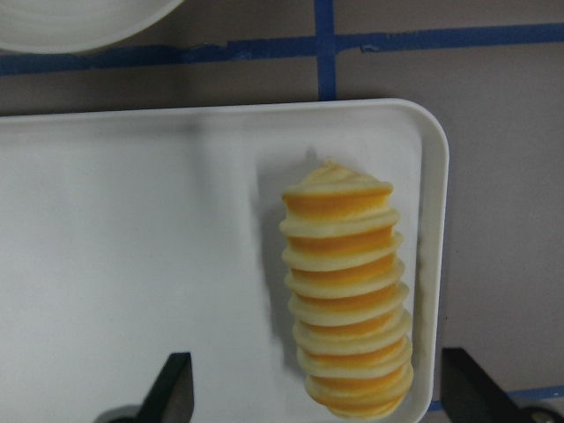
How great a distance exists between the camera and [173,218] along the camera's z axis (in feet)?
0.776

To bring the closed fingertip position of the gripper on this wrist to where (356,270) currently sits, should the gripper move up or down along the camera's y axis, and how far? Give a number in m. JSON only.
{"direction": "up", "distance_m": 0.028}

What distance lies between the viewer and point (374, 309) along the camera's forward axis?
0.699 feet

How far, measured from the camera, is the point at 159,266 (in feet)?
0.800

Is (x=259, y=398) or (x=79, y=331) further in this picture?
(x=259, y=398)

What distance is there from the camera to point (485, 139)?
0.772ft

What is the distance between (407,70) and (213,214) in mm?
134

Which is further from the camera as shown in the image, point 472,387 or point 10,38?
point 10,38

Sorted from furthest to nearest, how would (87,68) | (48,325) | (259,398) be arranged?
(259,398) > (48,325) > (87,68)

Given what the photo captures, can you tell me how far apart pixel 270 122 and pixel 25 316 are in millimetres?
189

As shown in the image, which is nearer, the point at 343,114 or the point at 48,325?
the point at 343,114

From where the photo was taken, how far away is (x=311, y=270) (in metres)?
0.207

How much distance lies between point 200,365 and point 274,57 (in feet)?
0.632

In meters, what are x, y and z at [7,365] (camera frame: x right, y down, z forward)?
(-0.174, 0.097, 0.257)

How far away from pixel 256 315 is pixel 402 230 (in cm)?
10.4

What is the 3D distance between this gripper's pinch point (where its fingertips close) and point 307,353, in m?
0.075

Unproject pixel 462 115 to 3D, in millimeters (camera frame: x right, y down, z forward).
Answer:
(100, -54, 231)

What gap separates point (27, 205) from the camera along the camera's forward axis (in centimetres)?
23.0

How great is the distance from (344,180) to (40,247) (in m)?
0.177

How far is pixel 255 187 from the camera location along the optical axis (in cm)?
23.5

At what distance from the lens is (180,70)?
0.216 meters

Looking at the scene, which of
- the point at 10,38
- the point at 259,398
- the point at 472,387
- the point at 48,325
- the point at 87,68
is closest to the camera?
the point at 472,387

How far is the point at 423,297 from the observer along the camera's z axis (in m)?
0.256

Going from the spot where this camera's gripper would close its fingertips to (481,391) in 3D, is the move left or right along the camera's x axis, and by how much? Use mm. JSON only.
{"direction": "right", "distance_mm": 44}

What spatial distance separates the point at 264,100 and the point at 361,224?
0.085 metres

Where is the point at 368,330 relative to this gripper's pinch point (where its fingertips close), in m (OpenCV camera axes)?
(0.033, 0.005, 0.058)

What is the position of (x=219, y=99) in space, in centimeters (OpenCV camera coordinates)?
(-3.4, -6.1, 22.1)
